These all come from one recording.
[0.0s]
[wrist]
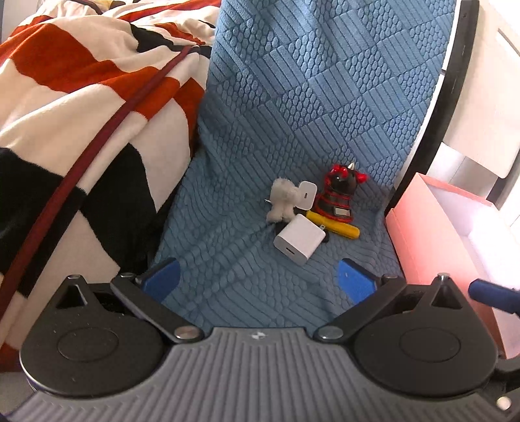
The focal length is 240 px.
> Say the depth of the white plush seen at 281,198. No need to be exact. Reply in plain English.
Approximately 0.35 meters.
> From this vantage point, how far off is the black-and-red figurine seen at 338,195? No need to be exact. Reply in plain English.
Around 0.37 meters.
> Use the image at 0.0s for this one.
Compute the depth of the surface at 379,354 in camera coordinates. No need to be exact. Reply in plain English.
Roughly 0.05 meters from the viewpoint.
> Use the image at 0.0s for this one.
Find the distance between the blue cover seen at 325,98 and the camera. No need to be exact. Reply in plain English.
Its depth is about 0.32 meters.
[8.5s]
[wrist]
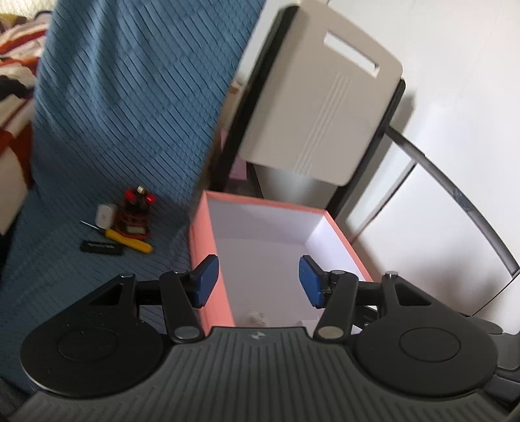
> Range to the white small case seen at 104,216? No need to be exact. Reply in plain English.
I'd estimate 0.37 meters.
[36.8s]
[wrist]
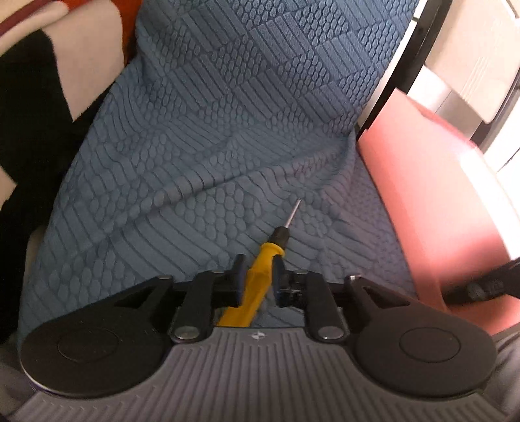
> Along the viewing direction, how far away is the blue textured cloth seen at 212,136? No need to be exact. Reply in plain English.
Somewhere near 0.27 meters.
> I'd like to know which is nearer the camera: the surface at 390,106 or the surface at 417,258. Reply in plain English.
The closer one is the surface at 417,258.
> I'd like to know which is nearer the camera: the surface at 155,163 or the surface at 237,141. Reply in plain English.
The surface at 155,163, by the look of it.
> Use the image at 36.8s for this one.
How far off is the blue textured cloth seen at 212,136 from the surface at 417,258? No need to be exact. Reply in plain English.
About 0.28 meters.
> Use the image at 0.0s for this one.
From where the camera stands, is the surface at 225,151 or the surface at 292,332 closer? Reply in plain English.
Pretty sure it's the surface at 292,332.
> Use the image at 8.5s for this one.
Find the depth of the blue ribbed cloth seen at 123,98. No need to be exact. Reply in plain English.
The blue ribbed cloth seen at 123,98 sits about 0.32 meters away.
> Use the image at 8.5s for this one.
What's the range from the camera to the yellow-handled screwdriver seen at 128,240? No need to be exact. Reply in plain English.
It's about 0.39 meters away.
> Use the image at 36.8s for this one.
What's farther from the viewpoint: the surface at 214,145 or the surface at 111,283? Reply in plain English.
The surface at 214,145 is further.
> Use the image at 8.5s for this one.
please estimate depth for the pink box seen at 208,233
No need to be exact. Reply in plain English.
The camera is 0.37 meters from the pink box seen at 208,233.
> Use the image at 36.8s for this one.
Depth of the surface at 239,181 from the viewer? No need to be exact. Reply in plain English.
The depth is 0.23 meters.
